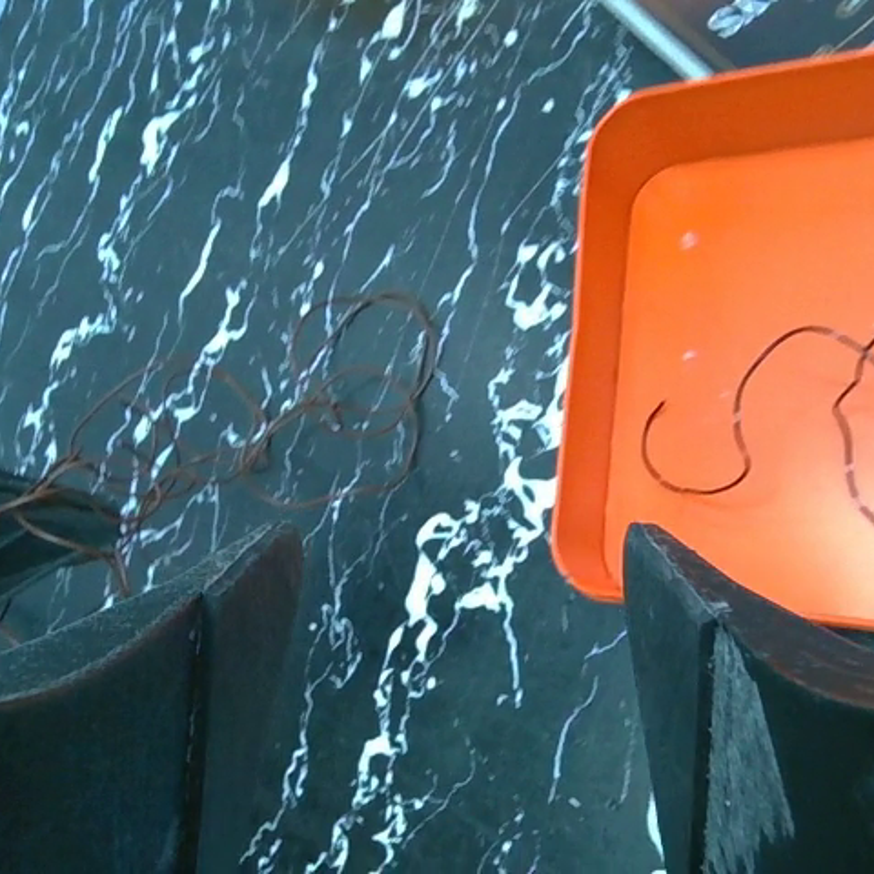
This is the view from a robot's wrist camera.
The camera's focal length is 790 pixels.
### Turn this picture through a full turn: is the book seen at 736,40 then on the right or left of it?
right

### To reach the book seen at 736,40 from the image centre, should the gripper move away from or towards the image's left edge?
away from

